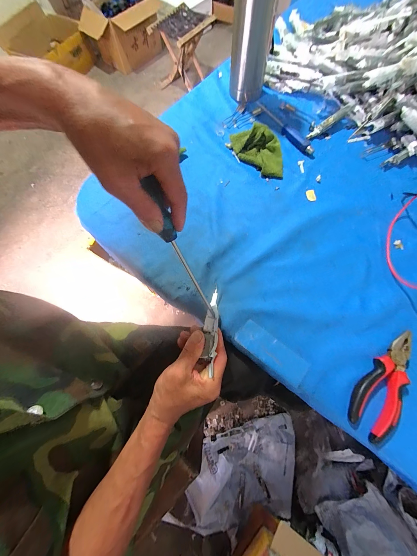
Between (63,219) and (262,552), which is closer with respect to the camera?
(262,552)

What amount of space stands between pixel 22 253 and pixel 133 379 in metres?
1.162

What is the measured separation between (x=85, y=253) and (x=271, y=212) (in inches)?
40.79

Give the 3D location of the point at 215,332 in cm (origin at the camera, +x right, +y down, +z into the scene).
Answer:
(1.1, 8.0, 31.8)

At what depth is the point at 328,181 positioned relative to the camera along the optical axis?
17.47 inches

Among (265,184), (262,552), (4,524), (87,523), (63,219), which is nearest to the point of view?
(4,524)

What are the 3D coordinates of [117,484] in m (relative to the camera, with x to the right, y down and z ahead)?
(-0.109, 0.248, 0.262)

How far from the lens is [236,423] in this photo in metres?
0.840

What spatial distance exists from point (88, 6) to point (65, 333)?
211.3cm

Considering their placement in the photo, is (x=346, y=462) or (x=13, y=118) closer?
(x=13, y=118)

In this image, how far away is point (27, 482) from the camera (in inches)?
8.55

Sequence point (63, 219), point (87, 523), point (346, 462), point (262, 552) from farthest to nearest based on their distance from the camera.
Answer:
point (63, 219) → point (346, 462) → point (262, 552) → point (87, 523)

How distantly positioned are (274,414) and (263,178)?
2.769ft

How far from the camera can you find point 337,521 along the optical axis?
64.1cm

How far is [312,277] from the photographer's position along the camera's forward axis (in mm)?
374

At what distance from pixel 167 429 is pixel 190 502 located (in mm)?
650

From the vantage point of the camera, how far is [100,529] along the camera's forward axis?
0.783 ft

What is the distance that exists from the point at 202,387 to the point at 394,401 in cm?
26.2

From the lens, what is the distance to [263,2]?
0.387 m

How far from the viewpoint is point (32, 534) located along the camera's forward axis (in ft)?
0.630

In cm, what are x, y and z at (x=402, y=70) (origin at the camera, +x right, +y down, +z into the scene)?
(35.5, -38.0, 39.8)

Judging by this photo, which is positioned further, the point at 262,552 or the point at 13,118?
the point at 262,552

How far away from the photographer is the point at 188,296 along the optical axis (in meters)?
0.363
